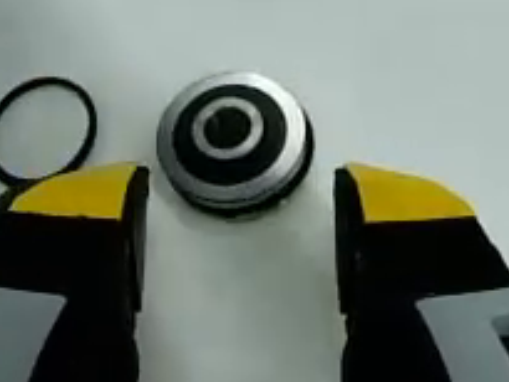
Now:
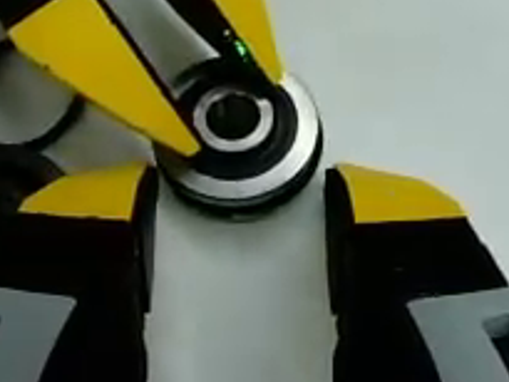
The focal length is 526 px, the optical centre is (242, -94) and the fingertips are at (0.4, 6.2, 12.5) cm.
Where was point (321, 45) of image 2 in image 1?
[309, 52]
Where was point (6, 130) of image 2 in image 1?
[32, 165]
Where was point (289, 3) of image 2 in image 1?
[276, 14]
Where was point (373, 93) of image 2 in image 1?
[362, 90]
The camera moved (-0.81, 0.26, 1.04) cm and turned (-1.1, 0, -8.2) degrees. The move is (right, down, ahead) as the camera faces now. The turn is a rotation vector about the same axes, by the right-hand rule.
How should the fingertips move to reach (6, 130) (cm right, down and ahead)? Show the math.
In image 1: (32, 165)
Lens distortion: too large to triangulate
Estimated depth ≈ 13.6 cm
Right of the camera ≈ -7.1 cm
Down from the camera ≈ 6.7 cm
Offset = (right, down, depth) − fingertips = (-7.1, 6.7, 13.6) − (0.4, 6.2, 12.5) = (-7.5, 0.5, 1.1) cm
If I closed now, would that point be between the fingertips? no
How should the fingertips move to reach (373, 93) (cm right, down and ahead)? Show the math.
In image 1: (362, 90)
Lens distortion: too large to triangulate
Estimated depth ≈ 14.3 cm
Right of the camera ≈ 3.8 cm
Down from the camera ≈ 5.4 cm
Offset = (right, down, depth) − fingertips = (3.8, 5.4, 14.3) − (0.4, 6.2, 12.5) = (3.4, -0.8, 1.8) cm
If I closed now, would that point be between the fingertips? no
